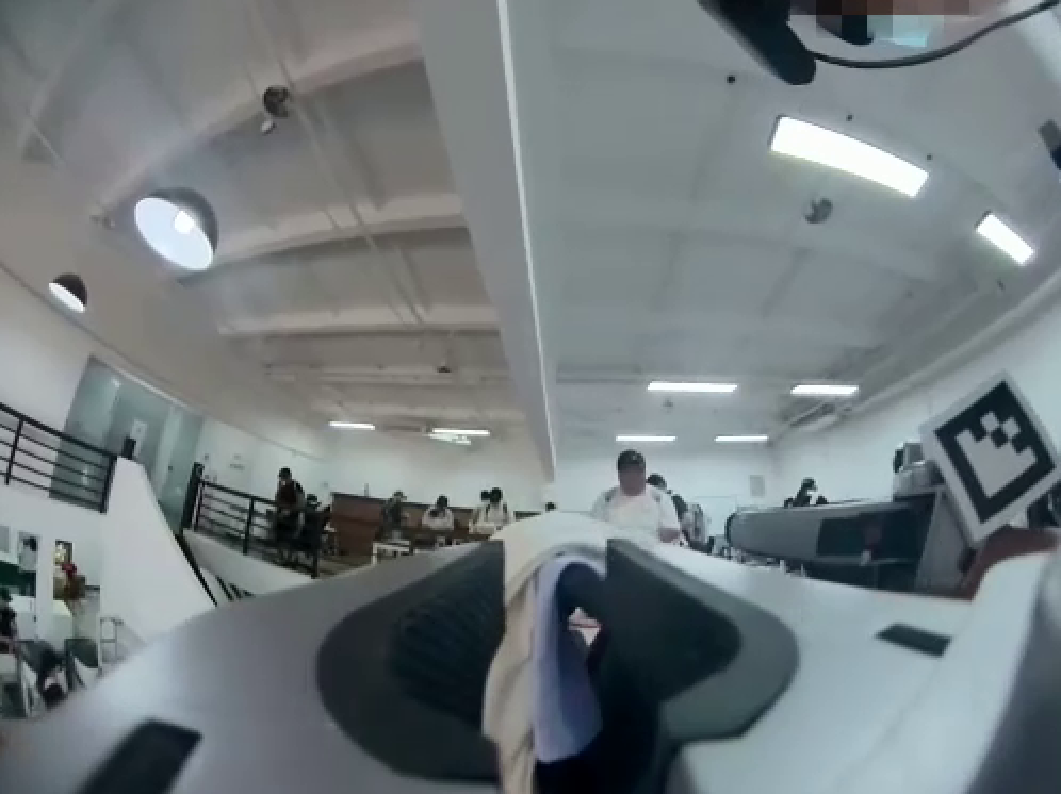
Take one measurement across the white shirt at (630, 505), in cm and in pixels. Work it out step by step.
Actual span ≈ 49.9 cm
Endpoints: (600, 498), (676, 517)
Span in the image = sqrt((676 - 600)^2 + (517 - 498)^2) = 78 px
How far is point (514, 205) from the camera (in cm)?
103.0
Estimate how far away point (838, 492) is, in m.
5.200
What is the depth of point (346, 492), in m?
5.897
